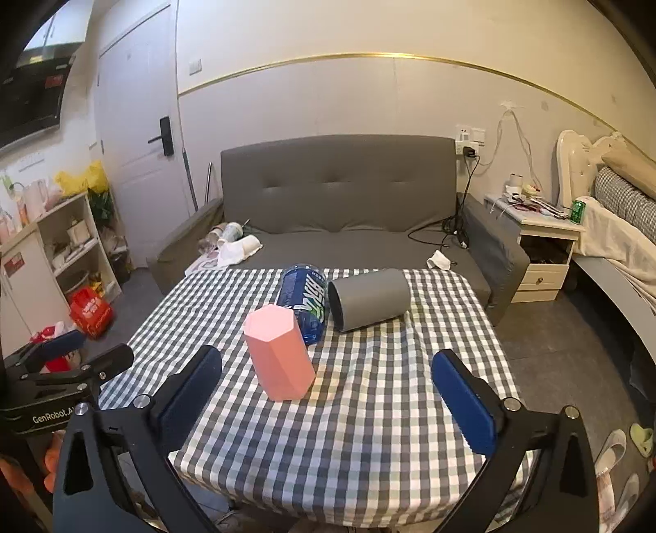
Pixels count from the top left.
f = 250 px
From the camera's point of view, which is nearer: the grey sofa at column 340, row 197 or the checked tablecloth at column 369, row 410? checked tablecloth
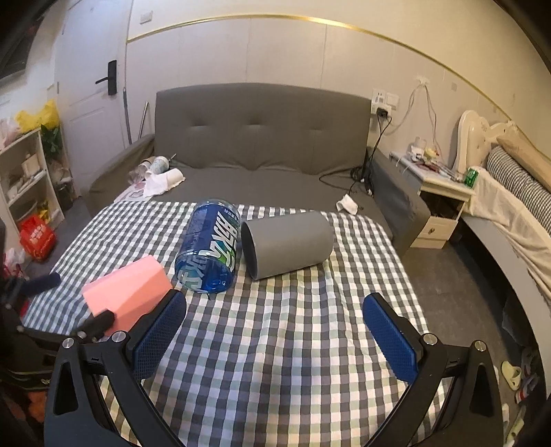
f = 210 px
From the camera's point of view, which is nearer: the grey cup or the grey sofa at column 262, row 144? grey cup
